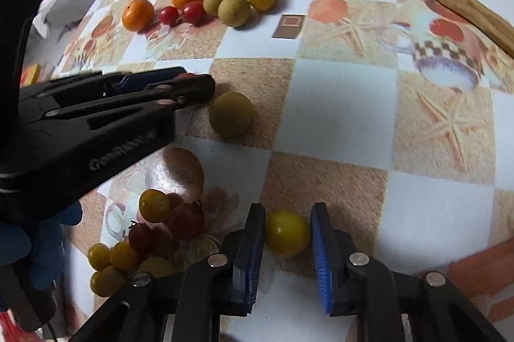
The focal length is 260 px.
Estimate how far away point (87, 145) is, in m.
0.064
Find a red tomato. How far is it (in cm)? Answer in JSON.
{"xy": [194, 12], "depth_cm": 18.9}
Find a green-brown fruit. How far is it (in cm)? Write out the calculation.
Position in the image: (231, 112)
Endpoints: (212, 127), (250, 101)
Size in the image = √((250 − 212)² + (127 − 101)²) = 46 px
Real size ≈ 2.7 cm
Distance from the camera = focal length × real size ÷ size in the image = 260 × 2.7 ÷ 46 = 15.3 cm
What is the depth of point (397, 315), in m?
0.050
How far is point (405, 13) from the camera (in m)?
0.153
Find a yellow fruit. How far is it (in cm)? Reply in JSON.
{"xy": [286, 230], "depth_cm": 11.1}
